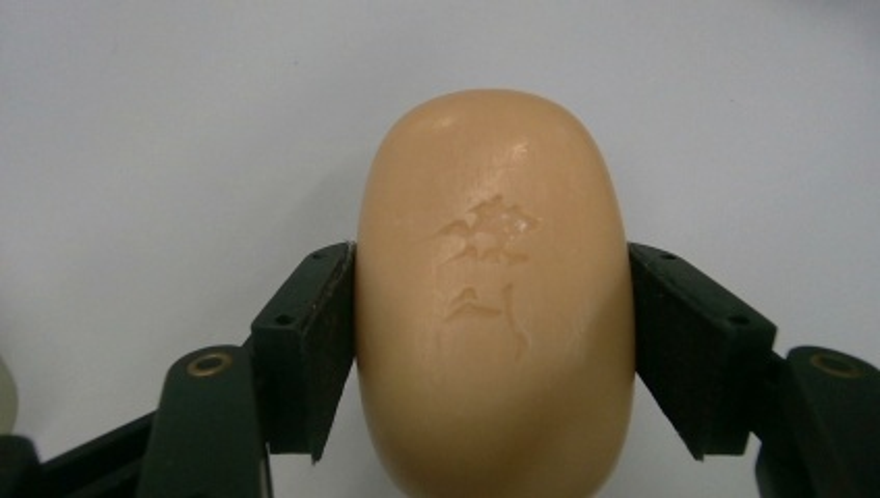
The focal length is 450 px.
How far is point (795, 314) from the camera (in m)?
0.143
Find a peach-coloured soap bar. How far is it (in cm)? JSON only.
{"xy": [492, 293], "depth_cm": 7.9}
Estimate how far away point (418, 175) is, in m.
0.087
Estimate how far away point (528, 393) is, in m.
0.076
